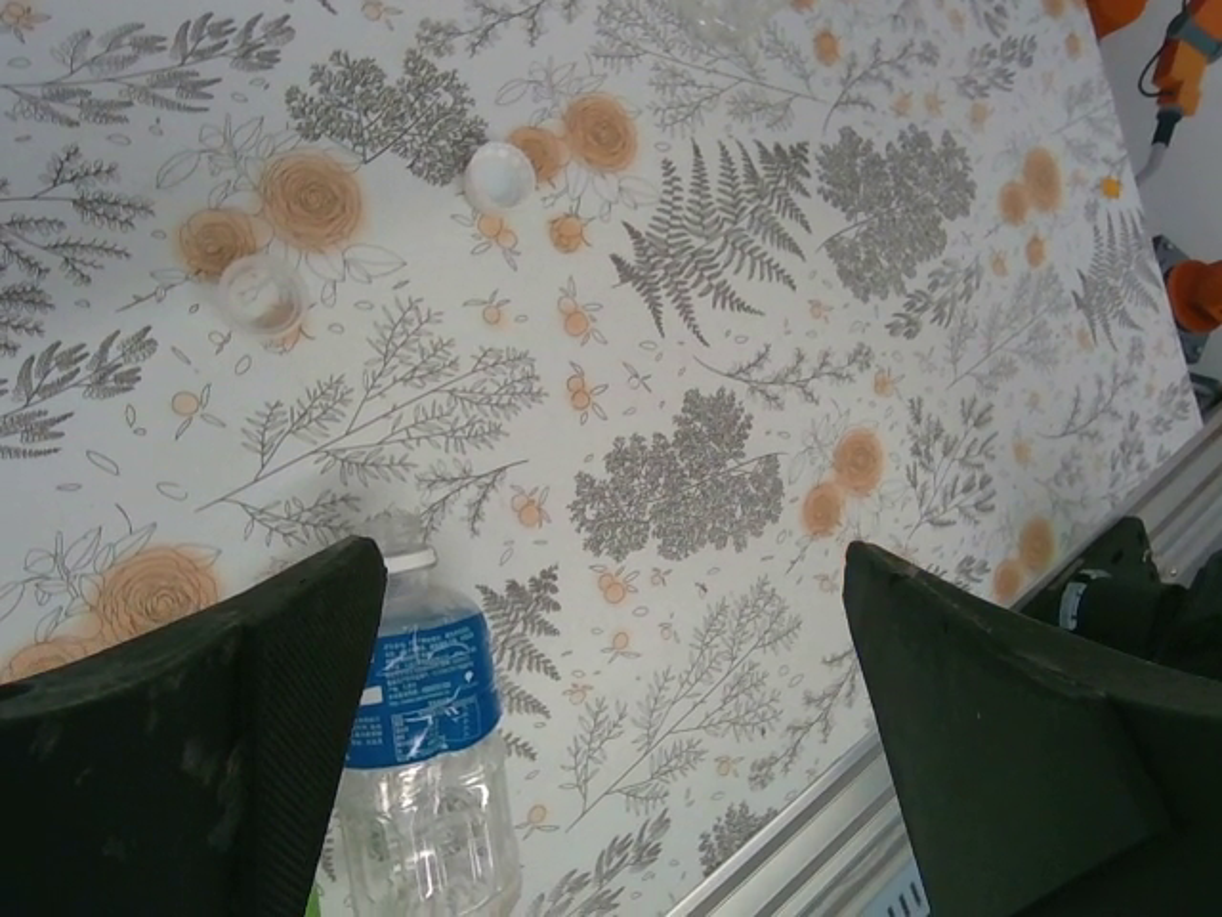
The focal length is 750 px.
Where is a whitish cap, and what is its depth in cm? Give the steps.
Pixel: (499, 172)
Edges: (464, 176), (533, 176)
Apparent size = 533 - 464 = 69 px
True size: about 3.1 cm
Distance from the camera = focal length * true size / apparent size = 750 * 3.1 / 69 = 33.7 cm
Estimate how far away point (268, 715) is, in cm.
10.2
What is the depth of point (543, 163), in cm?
36.0
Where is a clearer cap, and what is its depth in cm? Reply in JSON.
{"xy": [260, 291], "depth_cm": 30.1}
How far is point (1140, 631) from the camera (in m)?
0.47
